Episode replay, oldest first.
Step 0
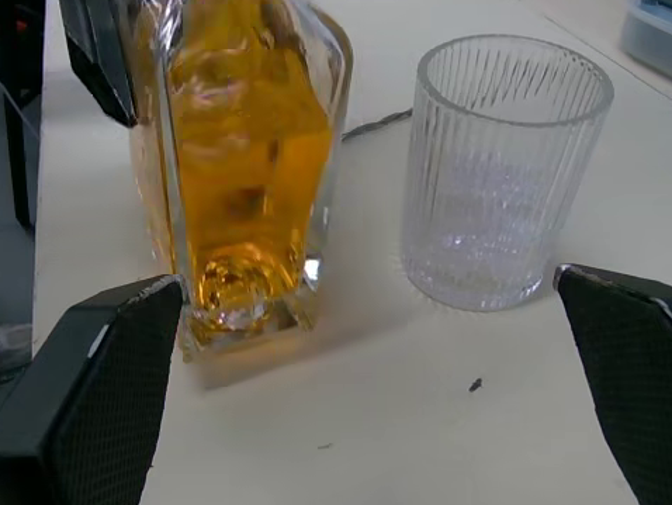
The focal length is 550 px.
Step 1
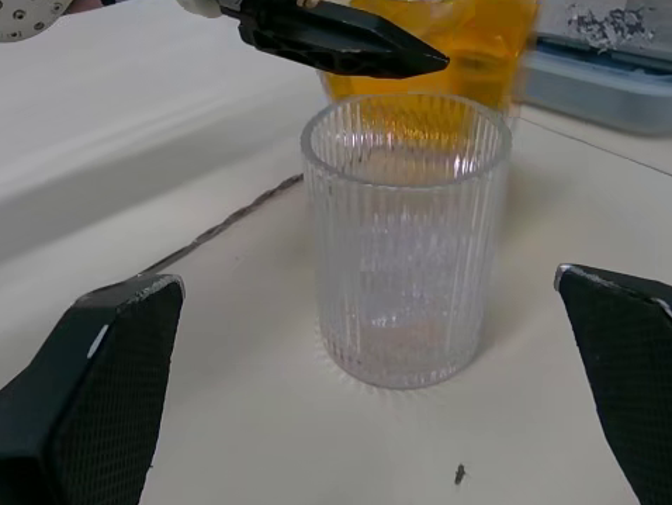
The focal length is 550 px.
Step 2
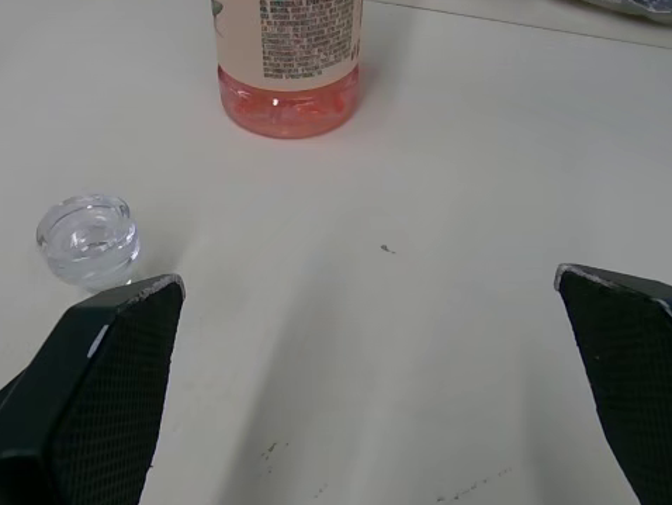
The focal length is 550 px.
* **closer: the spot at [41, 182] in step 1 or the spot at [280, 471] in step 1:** the spot at [280, 471] in step 1
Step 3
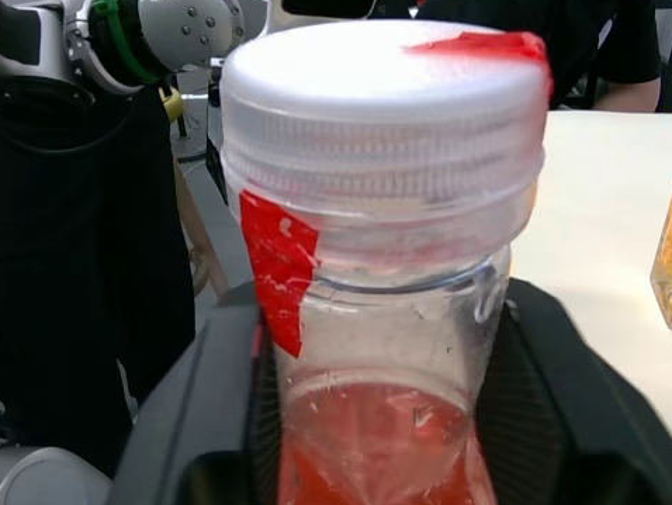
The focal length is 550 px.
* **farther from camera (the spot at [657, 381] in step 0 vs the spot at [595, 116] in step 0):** the spot at [595, 116] in step 0
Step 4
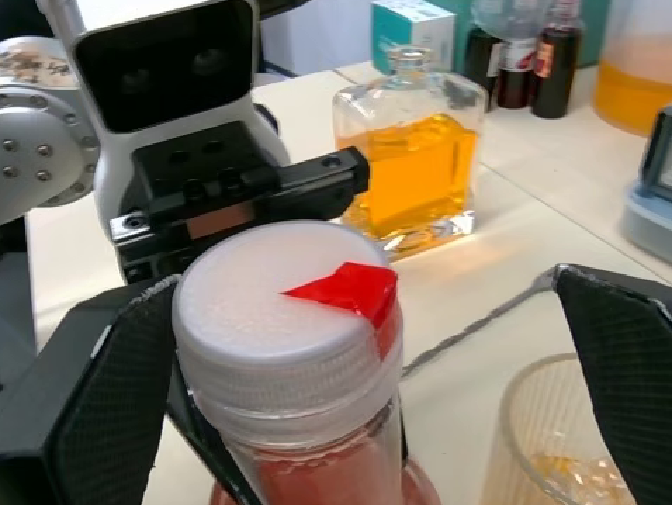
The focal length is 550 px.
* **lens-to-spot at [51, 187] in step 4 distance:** 222 millimetres
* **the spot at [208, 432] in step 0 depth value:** 198 millimetres
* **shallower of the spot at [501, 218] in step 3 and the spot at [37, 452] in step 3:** the spot at [501, 218] in step 3
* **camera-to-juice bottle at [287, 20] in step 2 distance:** 198 millimetres
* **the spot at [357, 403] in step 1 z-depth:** 211 millimetres
